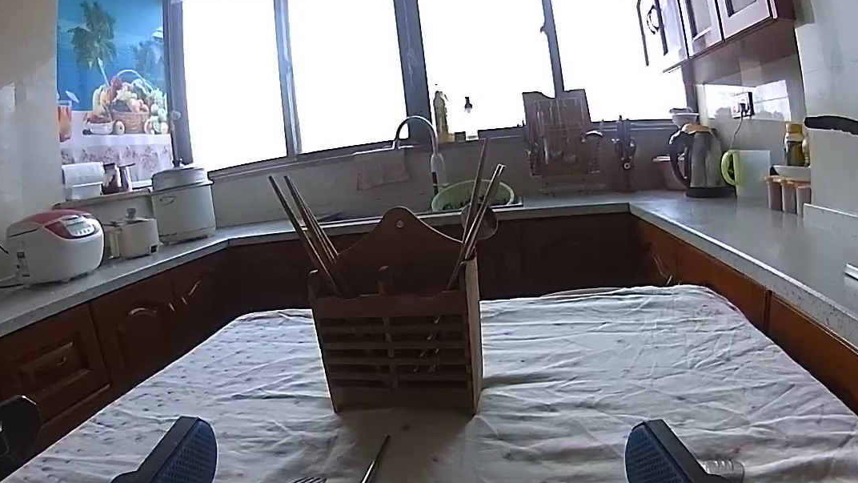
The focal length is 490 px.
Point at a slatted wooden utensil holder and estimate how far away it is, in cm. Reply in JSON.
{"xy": [405, 344], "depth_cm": 43.5}
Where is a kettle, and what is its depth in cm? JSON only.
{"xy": [694, 148], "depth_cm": 141.5}
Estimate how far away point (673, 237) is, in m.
1.037
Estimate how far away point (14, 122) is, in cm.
126.1
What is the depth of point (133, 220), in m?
1.525
